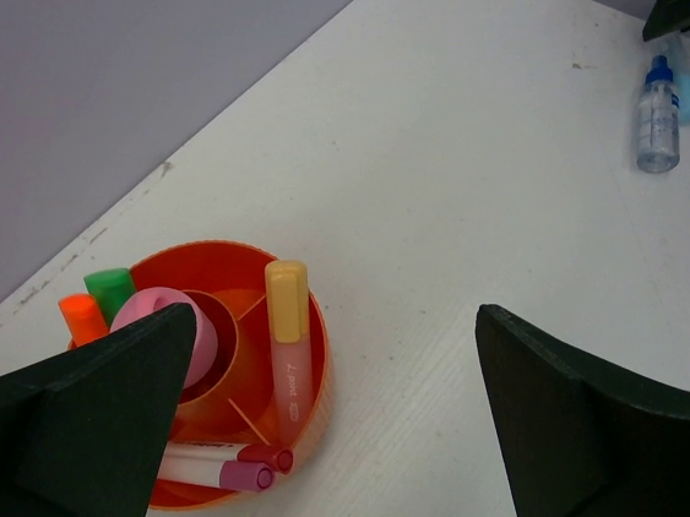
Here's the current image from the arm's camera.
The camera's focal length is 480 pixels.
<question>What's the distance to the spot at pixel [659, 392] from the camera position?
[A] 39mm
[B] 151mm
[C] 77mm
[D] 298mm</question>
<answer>C</answer>
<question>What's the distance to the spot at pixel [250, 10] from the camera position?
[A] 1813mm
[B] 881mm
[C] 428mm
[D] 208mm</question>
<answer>C</answer>
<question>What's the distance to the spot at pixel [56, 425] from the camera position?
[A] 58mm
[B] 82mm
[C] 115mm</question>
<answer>B</answer>
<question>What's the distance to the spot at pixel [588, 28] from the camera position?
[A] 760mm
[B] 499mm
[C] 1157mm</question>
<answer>B</answer>
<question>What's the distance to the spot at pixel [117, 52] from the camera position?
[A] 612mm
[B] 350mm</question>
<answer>B</answer>
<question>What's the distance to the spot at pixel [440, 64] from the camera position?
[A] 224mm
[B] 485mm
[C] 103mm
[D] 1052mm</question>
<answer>B</answer>
